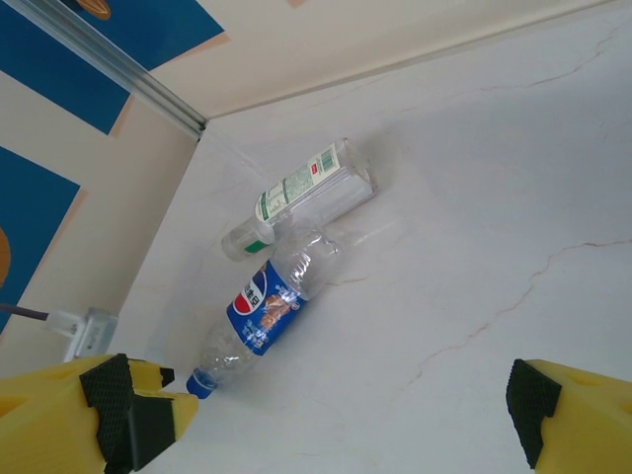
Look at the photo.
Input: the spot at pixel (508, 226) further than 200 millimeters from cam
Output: Yes
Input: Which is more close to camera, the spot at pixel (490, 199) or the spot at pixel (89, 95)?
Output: The spot at pixel (490, 199)
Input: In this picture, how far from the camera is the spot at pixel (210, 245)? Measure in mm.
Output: 583 millimeters
